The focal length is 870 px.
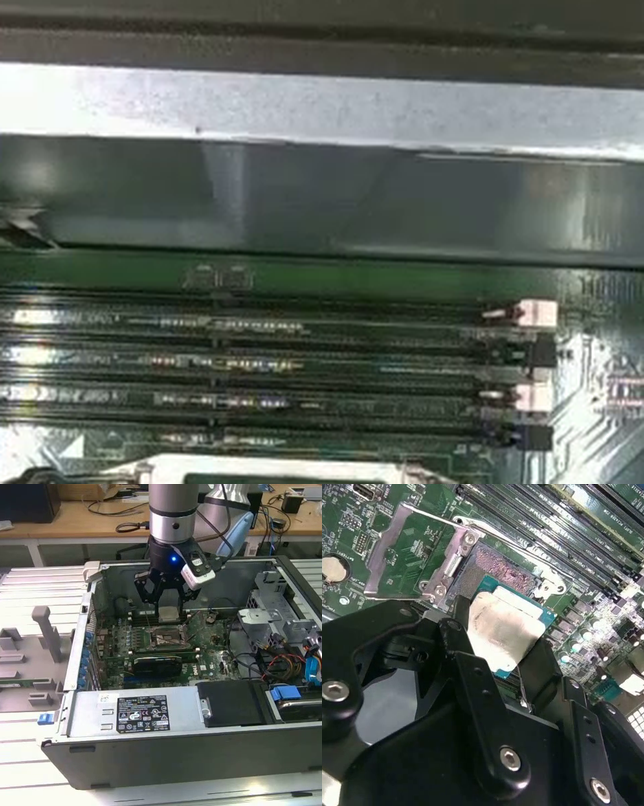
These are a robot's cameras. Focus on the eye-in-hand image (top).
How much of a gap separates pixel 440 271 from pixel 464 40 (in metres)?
0.152

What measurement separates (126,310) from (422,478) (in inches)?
3.50

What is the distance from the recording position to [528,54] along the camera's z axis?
3.37 inches

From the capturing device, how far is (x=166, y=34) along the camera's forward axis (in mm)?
83

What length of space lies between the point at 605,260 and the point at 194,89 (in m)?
0.172

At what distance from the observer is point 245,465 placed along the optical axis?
0.222 m

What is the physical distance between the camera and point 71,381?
0.222m

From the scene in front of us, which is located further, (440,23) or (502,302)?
(502,302)

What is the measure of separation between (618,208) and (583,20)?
82 millimetres

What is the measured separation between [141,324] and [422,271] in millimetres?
75

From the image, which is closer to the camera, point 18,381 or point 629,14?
point 629,14

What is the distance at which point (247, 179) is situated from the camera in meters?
0.150

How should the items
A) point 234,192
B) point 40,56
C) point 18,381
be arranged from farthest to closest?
point 18,381
point 234,192
point 40,56

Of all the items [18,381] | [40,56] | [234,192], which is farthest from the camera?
[18,381]

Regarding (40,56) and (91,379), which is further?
(91,379)

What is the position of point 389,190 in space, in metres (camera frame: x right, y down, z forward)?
(0.012, -0.009, 0.156)

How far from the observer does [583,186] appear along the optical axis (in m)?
0.145

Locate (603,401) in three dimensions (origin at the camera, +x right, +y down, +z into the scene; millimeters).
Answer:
(74, 43, 234)

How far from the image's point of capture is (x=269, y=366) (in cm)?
22.6

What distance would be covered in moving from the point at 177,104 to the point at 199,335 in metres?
0.149

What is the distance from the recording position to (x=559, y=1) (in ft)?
0.280

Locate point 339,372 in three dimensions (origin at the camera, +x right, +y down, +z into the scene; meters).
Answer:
(0.004, 0.034, 0.227)

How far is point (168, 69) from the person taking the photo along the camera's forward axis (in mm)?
82
